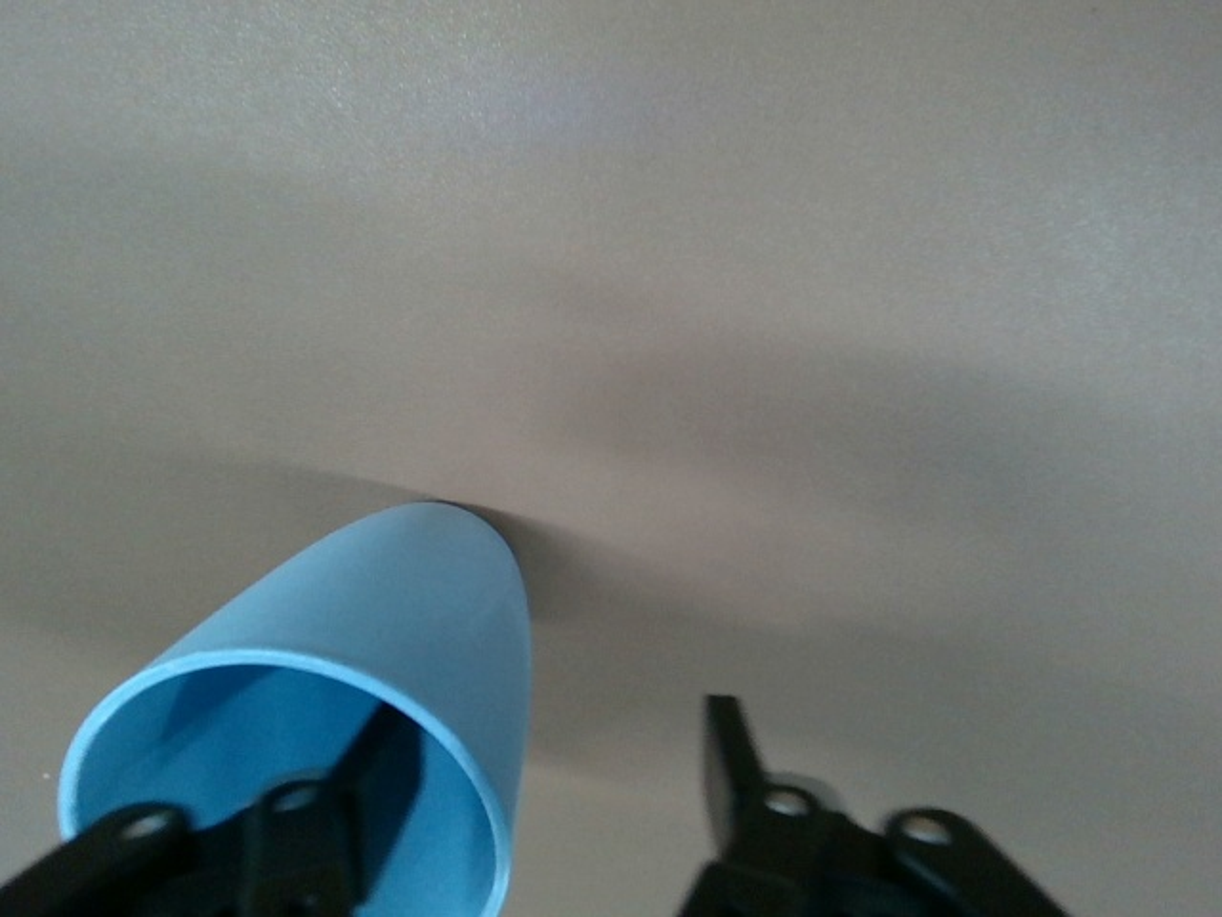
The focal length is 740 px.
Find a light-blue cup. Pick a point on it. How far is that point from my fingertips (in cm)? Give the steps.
Where the fingertips would meet: pixel (567, 730), depth ≈ 16.4 cm
Light-blue cup: pixel (401, 612), depth ≈ 13.9 cm
Forward = object depth − fingertip depth = 13.9 − 16.4 = -2.5 cm
Right of the fingertips ≈ -2.9 cm
Down from the fingertips ≈ -3.1 cm
Distance = √(forward² + right² + down²) = √((-2.5)² + (-2.9)² + (-3.1)²) = 4.9 cm
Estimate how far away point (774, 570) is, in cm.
22.3
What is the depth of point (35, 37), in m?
0.18
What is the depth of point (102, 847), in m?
0.10
